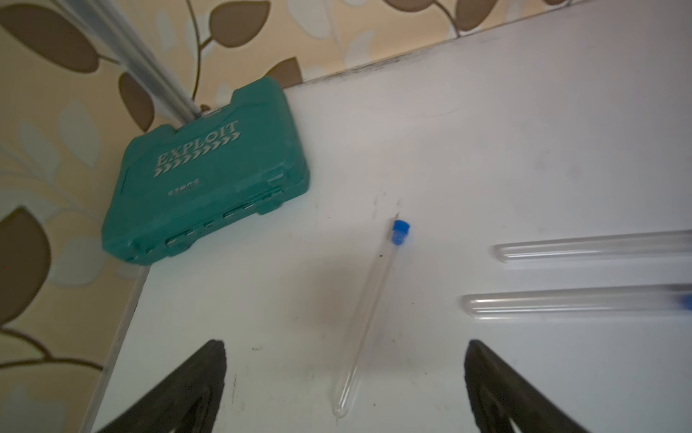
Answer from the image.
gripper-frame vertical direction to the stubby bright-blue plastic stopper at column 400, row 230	down
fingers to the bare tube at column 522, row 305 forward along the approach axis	0.08 m
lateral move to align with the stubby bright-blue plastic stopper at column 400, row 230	0.05 m right
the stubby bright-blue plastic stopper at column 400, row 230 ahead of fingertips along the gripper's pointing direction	0.14 m
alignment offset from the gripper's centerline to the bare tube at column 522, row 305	0.14 m right and 0.06 m down
